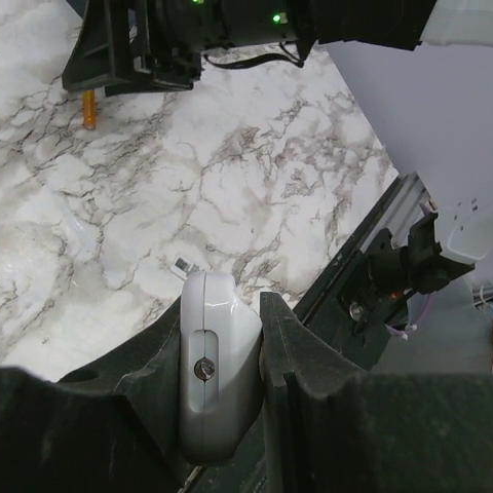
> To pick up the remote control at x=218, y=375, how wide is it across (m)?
0.019 metres
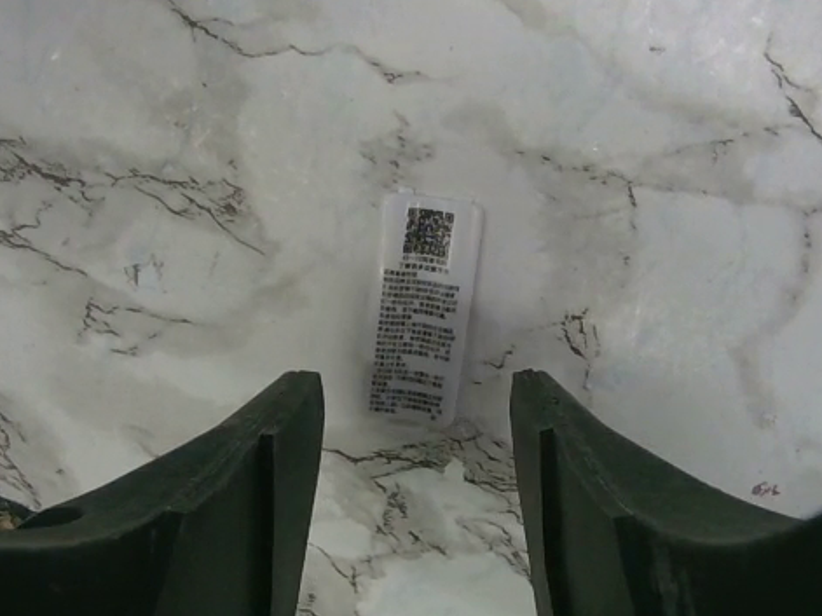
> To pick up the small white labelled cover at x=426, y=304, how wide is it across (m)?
0.022 metres
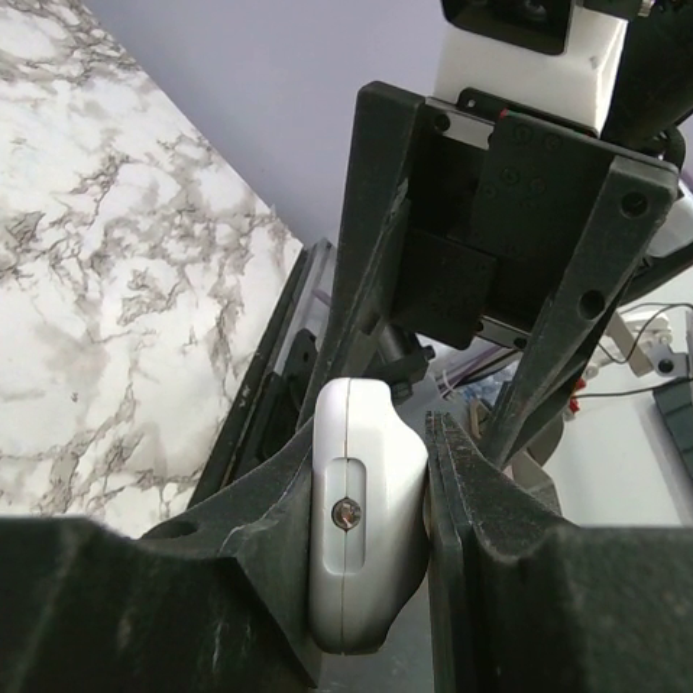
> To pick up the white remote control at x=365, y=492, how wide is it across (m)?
0.016 metres
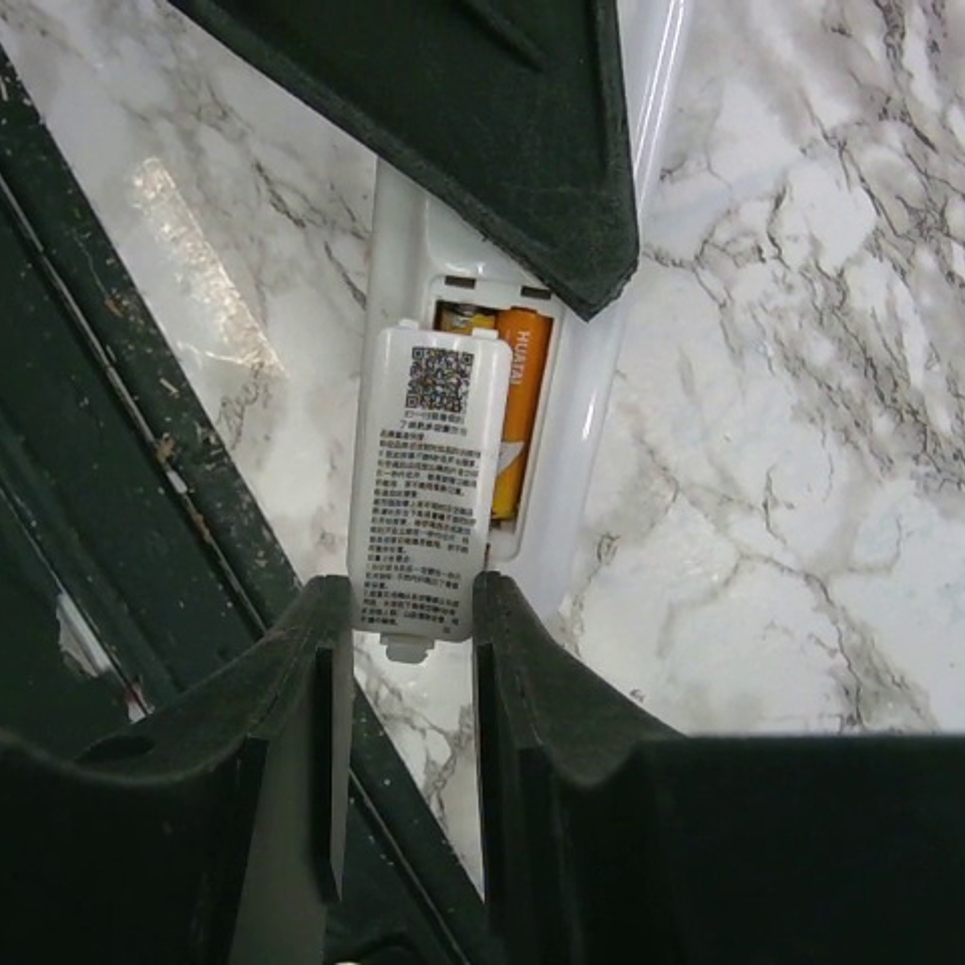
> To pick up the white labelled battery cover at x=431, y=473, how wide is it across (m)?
0.023 metres
